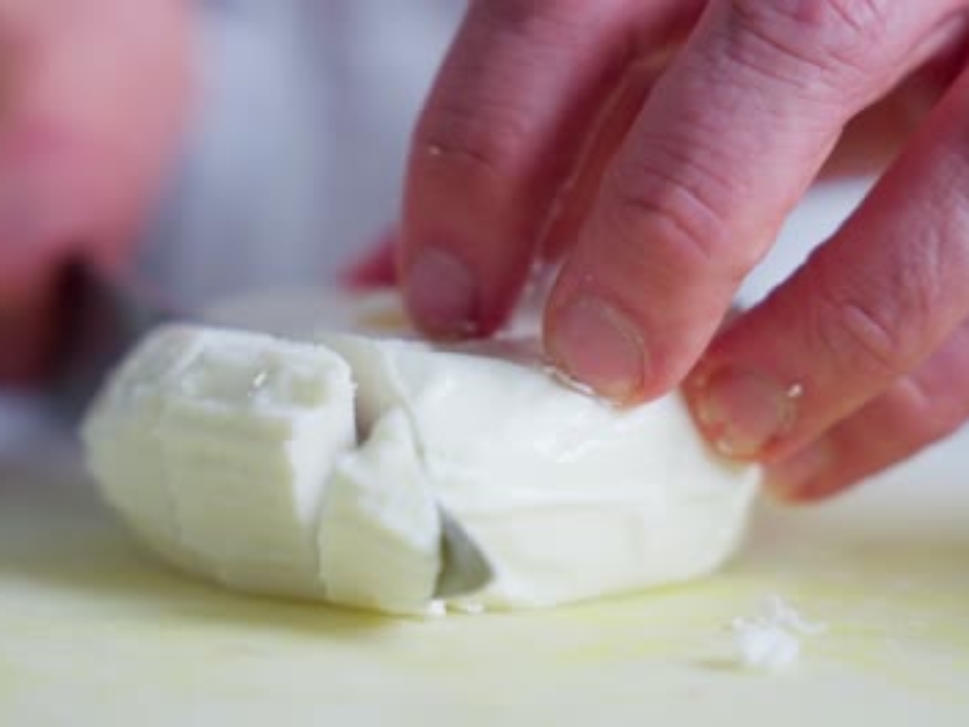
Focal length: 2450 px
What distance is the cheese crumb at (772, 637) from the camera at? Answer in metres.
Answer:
Around 0.316 m
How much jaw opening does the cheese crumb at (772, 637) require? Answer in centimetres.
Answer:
Around 1.1 cm
